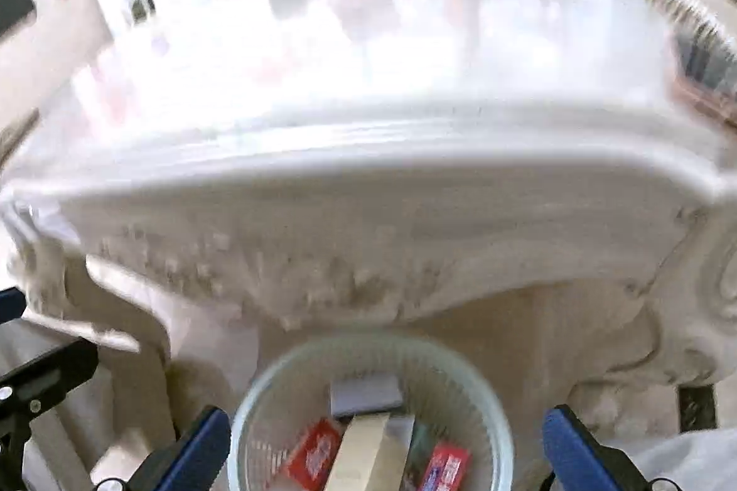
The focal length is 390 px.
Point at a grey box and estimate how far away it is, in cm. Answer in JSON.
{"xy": [365, 395], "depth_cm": 39.1}
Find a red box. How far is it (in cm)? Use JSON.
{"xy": [311, 461], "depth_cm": 34.7}
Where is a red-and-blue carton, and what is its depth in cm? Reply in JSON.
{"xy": [436, 487], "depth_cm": 33.4}
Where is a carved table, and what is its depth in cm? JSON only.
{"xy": [382, 188], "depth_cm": 15.0}
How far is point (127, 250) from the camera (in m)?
0.281
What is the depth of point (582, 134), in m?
0.131
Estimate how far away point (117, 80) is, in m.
0.231
